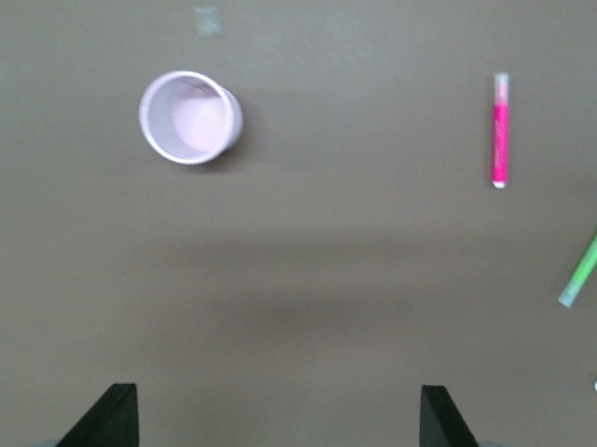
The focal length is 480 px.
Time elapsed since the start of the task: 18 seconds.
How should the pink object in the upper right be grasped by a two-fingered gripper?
Gently, across its narrow middle.
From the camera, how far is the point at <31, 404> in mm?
647mm
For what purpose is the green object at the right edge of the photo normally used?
Writing or drawing.
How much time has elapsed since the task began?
18 seconds.
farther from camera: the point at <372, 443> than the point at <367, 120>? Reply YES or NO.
YES
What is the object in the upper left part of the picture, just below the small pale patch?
It is a white cup.
